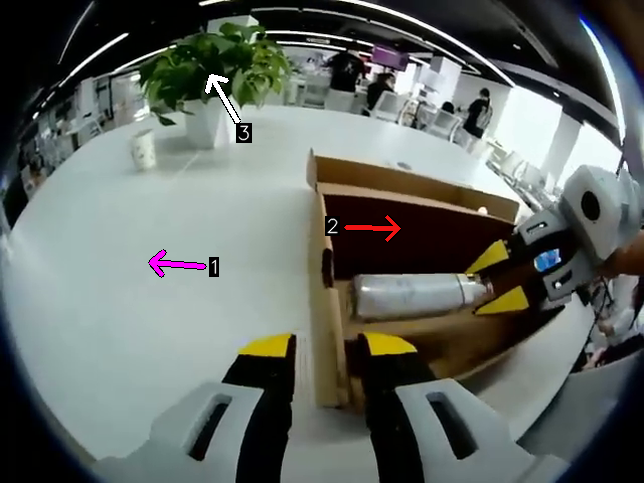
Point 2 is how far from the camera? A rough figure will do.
about 202 millimeters
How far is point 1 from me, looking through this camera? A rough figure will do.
about 189 millimeters
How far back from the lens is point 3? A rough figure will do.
about 270 millimeters
